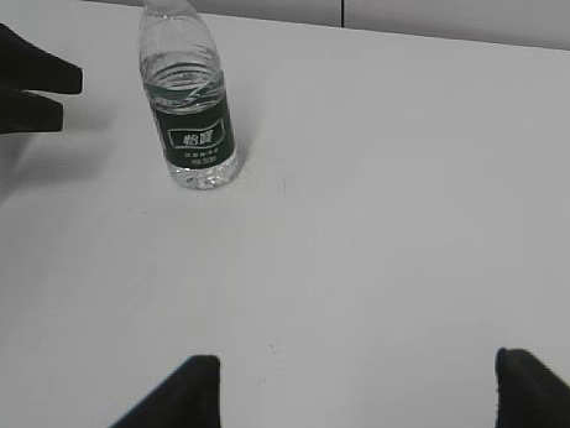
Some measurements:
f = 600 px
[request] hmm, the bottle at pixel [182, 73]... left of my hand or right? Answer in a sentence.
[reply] Horizontally, the bottle at pixel [182, 73] is offset from the gripper to the left.
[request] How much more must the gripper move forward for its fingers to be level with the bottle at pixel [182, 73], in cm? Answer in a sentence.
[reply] In the pointing direction, the distance still to close between the jaws and the bottle at pixel [182, 73] is 34 centimeters.
